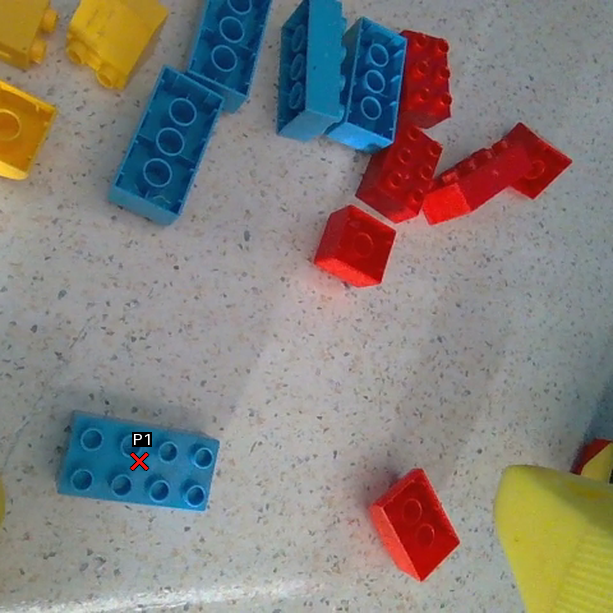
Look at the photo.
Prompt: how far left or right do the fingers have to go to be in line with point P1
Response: 0.045m to the left, approximately.

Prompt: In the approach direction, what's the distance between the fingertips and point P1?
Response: 0.087m in the pointing direction.

